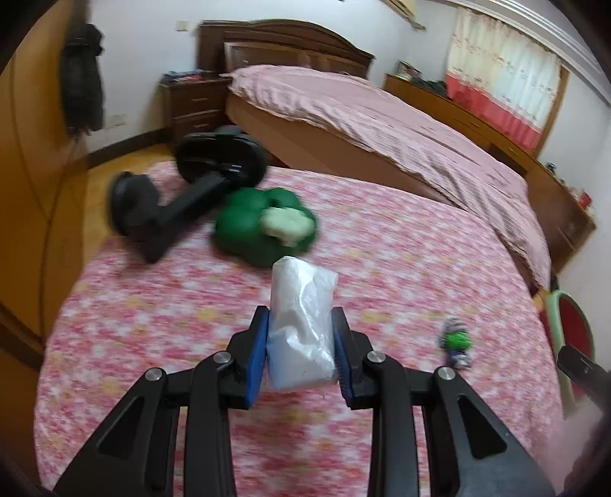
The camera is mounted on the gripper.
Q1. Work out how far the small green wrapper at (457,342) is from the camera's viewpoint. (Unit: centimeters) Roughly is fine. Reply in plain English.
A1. The camera sees the small green wrapper at (457,342) at a depth of 15 cm.

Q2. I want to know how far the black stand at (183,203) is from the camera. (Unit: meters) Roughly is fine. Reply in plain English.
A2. Looking through the camera, the black stand at (183,203) is about 0.17 m away.

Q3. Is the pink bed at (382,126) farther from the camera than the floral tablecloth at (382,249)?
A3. yes

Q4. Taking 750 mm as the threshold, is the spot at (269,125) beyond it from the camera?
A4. yes

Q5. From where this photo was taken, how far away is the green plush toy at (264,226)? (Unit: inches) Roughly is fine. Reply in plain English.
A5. The depth of the green plush toy at (264,226) is 7 in.

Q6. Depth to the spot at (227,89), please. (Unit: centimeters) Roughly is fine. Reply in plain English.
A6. Measured from the camera, the spot at (227,89) is 121 cm away.

